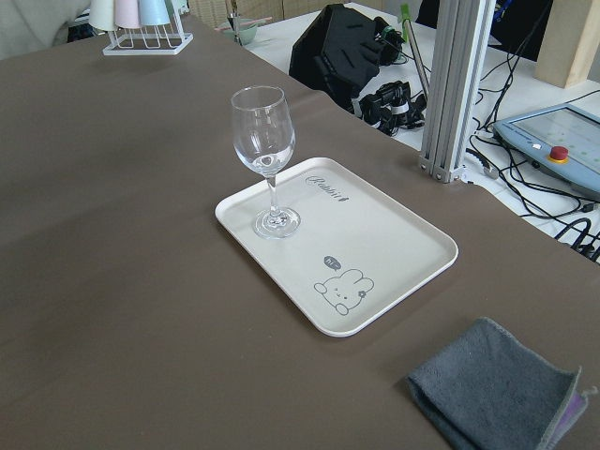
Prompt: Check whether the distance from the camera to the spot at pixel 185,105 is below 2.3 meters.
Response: yes

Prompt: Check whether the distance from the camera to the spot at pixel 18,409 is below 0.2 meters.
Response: no

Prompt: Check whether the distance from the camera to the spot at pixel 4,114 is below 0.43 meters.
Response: no

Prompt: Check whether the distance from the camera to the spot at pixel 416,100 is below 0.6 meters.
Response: no

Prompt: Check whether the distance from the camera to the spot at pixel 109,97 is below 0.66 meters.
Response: no

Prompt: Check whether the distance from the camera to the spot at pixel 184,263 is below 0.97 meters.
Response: yes

